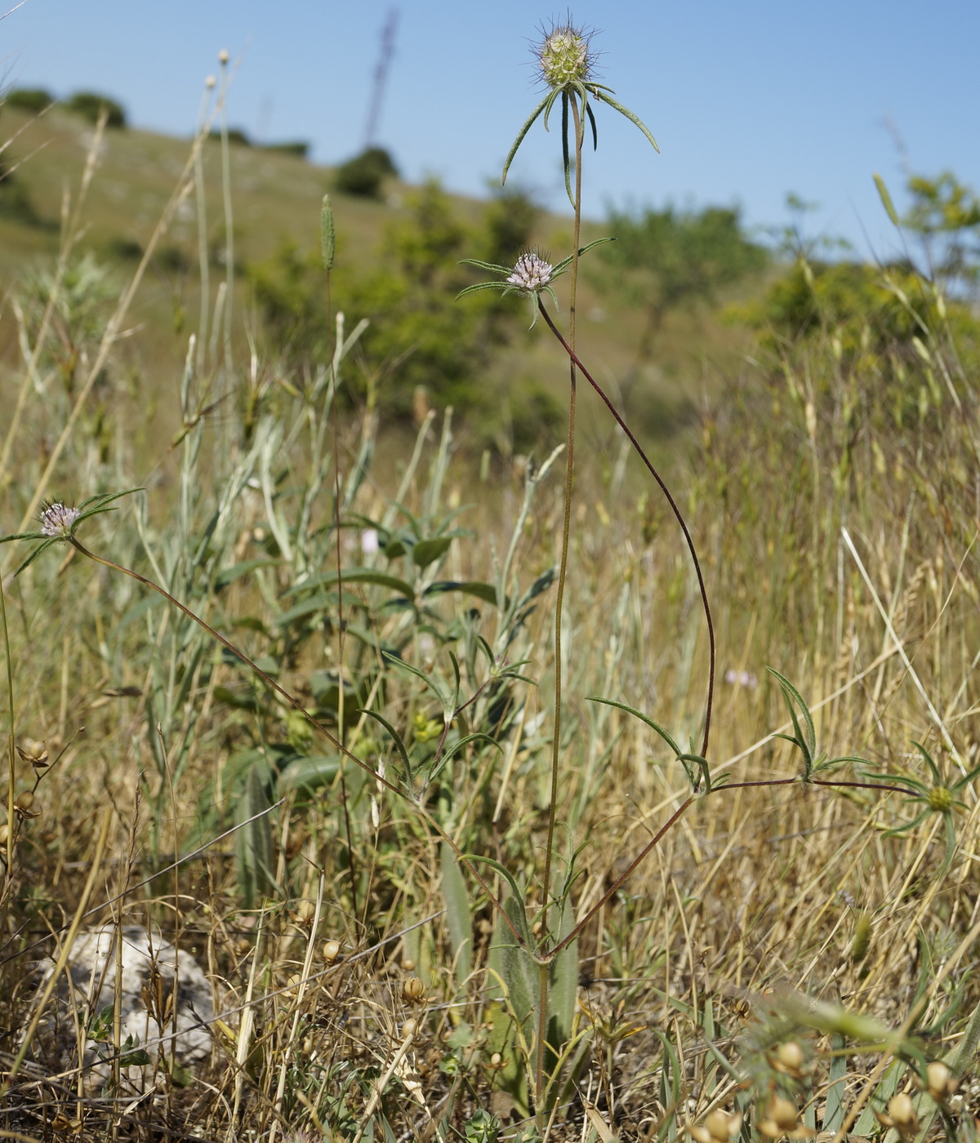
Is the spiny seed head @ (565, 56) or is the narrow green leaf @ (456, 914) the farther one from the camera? The narrow green leaf
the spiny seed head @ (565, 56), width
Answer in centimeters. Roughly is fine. Approximately 2 centimeters
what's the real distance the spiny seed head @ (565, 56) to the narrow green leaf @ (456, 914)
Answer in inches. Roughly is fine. Approximately 12 inches
